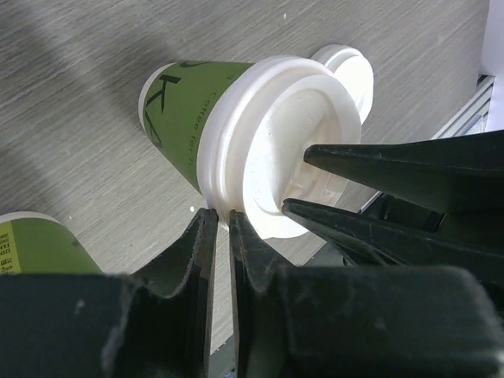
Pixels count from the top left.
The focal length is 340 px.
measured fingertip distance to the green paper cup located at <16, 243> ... 10.5cm
